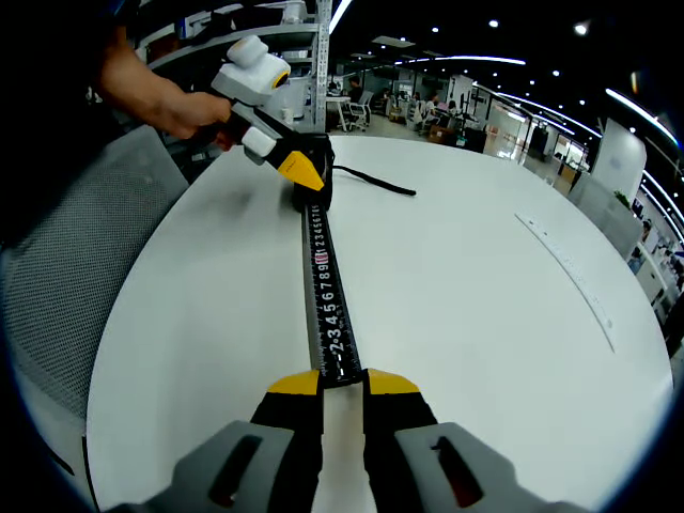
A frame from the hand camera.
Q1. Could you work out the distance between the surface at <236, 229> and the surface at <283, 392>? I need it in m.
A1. about 0.207 metres

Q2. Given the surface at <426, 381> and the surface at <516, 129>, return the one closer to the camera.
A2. the surface at <426, 381>

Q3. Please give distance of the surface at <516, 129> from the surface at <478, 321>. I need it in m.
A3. about 6.261 metres

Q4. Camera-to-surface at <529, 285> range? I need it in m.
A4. about 0.195 metres

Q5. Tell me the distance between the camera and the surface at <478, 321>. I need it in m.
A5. about 0.164 metres

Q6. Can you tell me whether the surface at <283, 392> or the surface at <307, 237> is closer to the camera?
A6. the surface at <283, 392>

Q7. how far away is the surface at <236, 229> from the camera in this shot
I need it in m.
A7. about 0.235 metres

